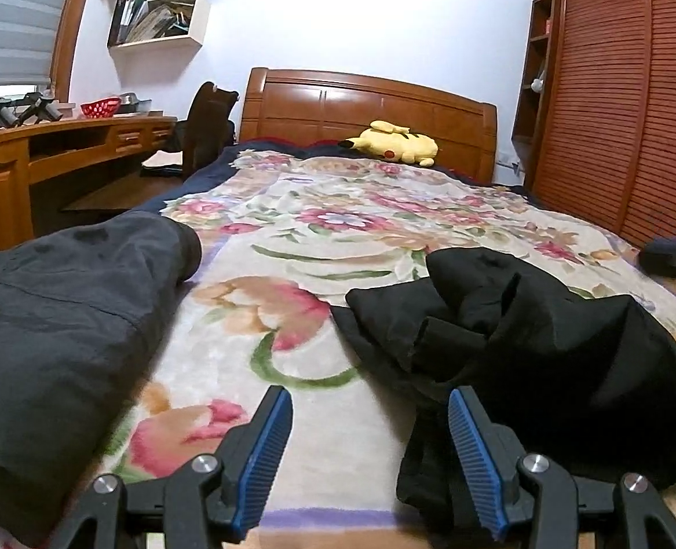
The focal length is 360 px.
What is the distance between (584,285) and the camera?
574 millimetres

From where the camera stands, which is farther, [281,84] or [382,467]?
[281,84]

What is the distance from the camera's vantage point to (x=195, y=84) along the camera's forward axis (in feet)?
5.82

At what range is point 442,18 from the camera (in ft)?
5.53

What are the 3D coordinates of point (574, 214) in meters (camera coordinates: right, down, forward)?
(1.052, -0.294, 1.335)

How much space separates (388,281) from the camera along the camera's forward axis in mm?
484

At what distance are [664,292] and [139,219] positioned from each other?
1002 millimetres

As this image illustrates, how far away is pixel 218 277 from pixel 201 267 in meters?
0.04

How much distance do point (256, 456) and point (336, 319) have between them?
0.925 feet

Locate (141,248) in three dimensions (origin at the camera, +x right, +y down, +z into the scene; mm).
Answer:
(-189, -28, 304)

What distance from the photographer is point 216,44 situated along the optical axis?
168.7 centimetres

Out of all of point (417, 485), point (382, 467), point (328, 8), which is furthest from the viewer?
point (328, 8)

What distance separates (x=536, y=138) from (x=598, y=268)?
121.9 cm

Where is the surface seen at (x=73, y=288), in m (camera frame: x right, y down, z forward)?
(-0.219, 0.006, 0.233)

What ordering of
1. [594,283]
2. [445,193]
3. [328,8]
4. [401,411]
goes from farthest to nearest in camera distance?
[328,8]
[445,193]
[594,283]
[401,411]

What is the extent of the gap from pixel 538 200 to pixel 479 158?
0.49 m

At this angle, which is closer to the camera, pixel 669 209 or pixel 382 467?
pixel 382 467

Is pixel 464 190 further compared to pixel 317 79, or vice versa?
pixel 317 79

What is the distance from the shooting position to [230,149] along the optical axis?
1.54 metres

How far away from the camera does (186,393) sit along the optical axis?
236 millimetres

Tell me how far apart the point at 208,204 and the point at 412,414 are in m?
0.70

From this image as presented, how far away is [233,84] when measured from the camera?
1.80 m

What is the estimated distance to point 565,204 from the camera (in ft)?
4.62
